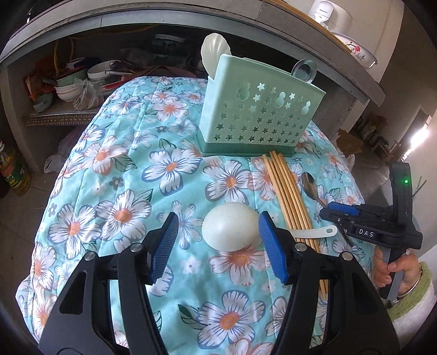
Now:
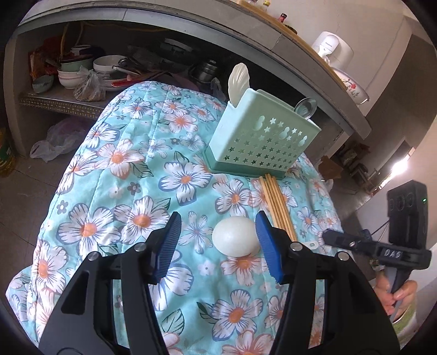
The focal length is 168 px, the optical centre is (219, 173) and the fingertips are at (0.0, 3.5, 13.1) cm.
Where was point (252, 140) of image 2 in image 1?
[242, 113]
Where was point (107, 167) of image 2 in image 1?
[91, 166]
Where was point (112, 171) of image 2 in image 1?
[95, 169]
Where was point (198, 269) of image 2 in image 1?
[181, 266]
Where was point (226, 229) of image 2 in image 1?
[219, 218]
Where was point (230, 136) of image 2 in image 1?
[214, 112]
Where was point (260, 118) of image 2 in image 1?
[244, 85]
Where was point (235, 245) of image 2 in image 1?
[229, 237]
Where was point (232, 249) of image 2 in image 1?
[225, 242]
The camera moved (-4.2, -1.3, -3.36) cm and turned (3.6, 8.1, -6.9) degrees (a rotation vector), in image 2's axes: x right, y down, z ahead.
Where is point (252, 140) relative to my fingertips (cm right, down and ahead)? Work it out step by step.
In image 1: (242, 113)
Lens distortion: small
With the camera's turn undone = (242, 113) rotated by (-3.6, -8.1, 6.9) degrees = (224, 127)
Disparity in x = 224 - 252 = -28 px
Pixels from centre = 224 - 219 = 5 px
Depth = (focal length * move right - pixels from centre * move ahead) / disparity = (168 * (-4.2) - 5 * (-3.36)) / (-28) = (-705.6 - (-16.8)) / (-28) = -688.8 / (-28) = 24.6 cm
Right of the camera ~ 4.9 cm
Down from the camera ~ -5.0 cm
Offset = (right, down, depth) - fingertips = (4.9, -5.0, 24.6) - (0.0, 3.5, 13.1) = (4.9, -8.5, 11.5) cm
Would the fingertips close on that exact spot? no
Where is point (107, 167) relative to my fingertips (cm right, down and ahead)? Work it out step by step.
In image 1: (91, 166)
Lens distortion: too large to triangulate
Depth ~ 17.7 cm
Right of the camera ~ -14.1 cm
Down from the camera ~ -0.8 cm
Offset = (right, down, depth) - fingertips = (-14.1, -0.8, 17.7) - (0.0, 3.5, 13.1) = (-14.1, -4.3, 4.6) cm
Would the fingertips close on that exact spot? no
